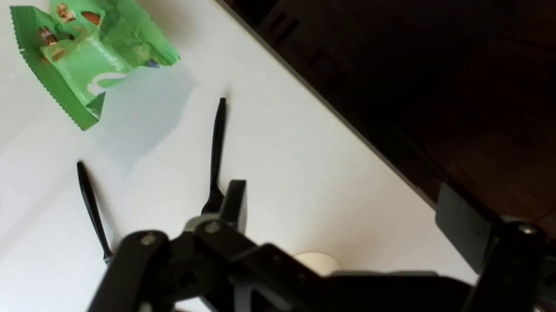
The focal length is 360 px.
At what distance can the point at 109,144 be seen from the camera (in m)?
0.29

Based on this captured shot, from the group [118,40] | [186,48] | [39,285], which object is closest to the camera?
[118,40]

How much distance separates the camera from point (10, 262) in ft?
1.14

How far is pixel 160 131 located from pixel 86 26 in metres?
0.09

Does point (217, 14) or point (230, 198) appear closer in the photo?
point (230, 198)

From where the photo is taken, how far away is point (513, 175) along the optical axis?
2.266 ft

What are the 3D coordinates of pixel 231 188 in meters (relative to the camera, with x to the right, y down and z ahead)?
(-0.019, 0.014, 0.146)

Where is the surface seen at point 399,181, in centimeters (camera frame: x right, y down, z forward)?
(11.0, 2.3, 32.4)

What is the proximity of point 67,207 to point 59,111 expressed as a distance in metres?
0.10

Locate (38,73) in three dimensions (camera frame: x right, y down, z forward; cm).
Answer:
(-16.2, -5.6, 23.8)

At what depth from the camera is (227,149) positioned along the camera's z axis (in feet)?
0.99

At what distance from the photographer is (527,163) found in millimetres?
686

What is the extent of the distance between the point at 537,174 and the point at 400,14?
24.09 inches

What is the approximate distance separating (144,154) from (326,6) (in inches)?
34.92

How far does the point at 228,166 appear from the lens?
308mm

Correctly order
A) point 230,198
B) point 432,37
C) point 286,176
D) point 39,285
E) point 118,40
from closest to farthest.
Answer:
point 230,198, point 118,40, point 286,176, point 39,285, point 432,37

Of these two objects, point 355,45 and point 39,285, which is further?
point 355,45

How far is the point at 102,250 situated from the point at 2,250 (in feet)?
0.31

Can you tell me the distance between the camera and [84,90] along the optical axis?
23.8 cm

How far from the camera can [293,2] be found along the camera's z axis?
3.353ft

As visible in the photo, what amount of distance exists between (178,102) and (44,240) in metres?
0.20

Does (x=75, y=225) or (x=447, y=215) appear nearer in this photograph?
(x=447, y=215)

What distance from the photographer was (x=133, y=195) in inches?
12.51
